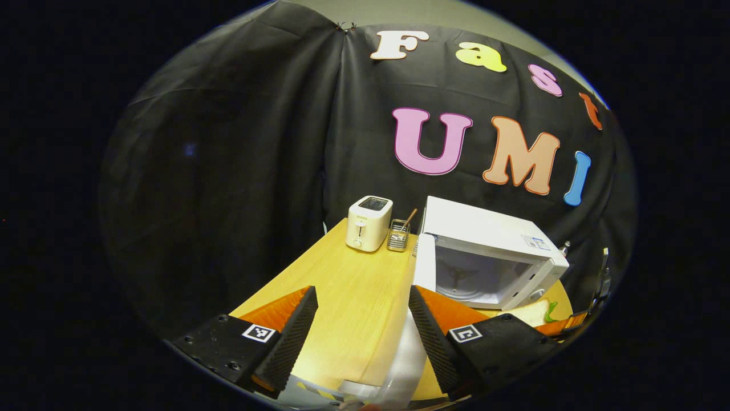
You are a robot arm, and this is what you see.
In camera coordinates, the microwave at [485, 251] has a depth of 29.7 cm.
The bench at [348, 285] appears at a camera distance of 46.6 cm.
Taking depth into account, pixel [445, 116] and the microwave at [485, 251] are 59.9 cm apart.
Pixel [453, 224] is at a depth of 36.6 cm.
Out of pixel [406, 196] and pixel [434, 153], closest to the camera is pixel [434, 153].
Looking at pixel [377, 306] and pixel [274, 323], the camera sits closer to pixel [274, 323].
